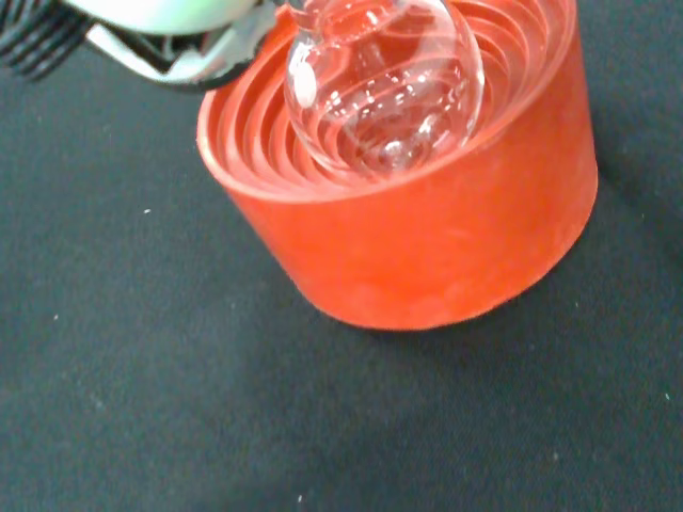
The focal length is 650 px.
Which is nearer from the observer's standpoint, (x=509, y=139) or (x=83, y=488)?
(x=509, y=139)

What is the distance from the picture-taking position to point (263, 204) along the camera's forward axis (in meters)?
0.14

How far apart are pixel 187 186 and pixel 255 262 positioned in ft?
0.17

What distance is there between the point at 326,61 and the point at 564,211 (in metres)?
0.07

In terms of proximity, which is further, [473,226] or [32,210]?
[32,210]

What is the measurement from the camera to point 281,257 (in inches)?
6.58

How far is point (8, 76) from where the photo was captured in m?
0.34

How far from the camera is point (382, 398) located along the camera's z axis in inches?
6.34

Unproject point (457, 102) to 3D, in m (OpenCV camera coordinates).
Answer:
(0.026, -0.036, 0.152)

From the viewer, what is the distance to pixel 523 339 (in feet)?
0.52

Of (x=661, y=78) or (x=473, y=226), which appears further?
(x=661, y=78)

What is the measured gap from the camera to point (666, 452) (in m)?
0.13

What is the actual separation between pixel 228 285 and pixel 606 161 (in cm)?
11.5

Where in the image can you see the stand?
(427,236)

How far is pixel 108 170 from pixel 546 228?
7.13 inches

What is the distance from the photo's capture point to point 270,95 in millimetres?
180

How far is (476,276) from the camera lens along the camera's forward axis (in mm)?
152

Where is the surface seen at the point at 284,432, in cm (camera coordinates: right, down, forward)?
(-1.5, 4.5, 16.5)
